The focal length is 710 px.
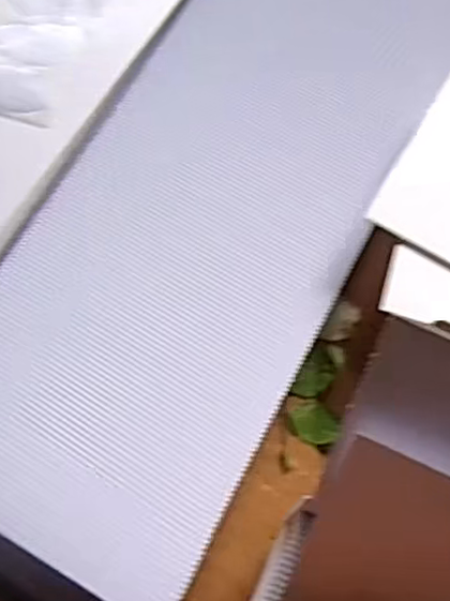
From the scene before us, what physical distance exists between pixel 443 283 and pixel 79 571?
29.2 cm

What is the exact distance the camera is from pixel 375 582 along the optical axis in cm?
33.3

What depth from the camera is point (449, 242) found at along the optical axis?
1.600 feet

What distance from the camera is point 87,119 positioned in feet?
1.74

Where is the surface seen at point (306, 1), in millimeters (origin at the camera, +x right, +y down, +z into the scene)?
(68, -250, 585)

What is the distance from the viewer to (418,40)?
580 mm

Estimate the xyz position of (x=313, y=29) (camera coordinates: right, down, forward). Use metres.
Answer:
(0.073, -0.225, 0.582)

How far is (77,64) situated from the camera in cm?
53.6

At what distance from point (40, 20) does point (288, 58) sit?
204 millimetres

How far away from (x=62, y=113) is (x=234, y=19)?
16.9cm

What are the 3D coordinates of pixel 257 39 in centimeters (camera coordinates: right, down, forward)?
(2.6, -21.7, 57.9)

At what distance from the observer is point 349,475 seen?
342 millimetres

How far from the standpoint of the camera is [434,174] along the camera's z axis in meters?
0.50

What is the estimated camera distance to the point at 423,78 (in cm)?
58.1

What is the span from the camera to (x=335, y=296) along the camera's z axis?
0.50 m
